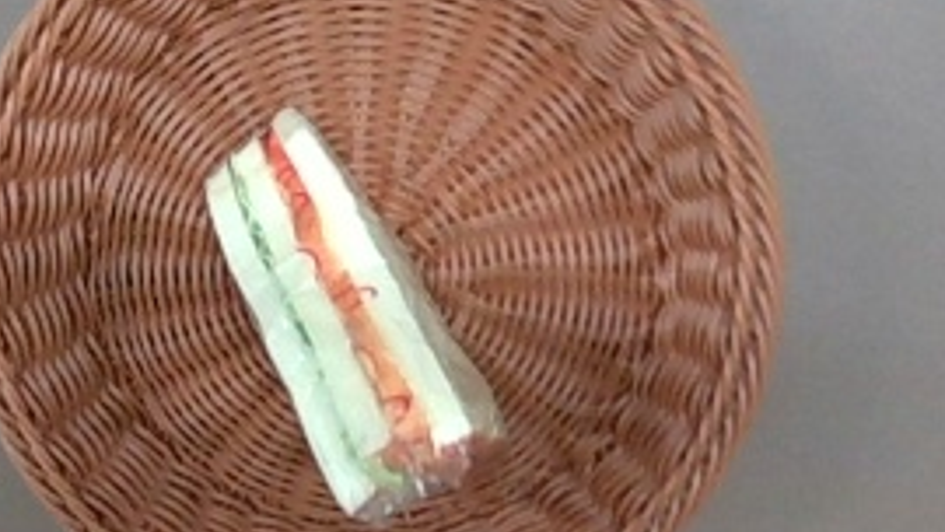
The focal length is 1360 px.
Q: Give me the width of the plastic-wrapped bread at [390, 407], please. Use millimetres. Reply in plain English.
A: The plastic-wrapped bread at [390, 407] is roughly 55 mm across.
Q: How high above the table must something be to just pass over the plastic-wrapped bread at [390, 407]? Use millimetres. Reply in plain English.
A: Measured up from the table, the highest point of the plastic-wrapped bread at [390, 407] is at 129 mm.
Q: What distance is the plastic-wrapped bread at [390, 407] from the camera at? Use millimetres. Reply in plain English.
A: The distance from the camera to the plastic-wrapped bread at [390, 407] is 425 mm.
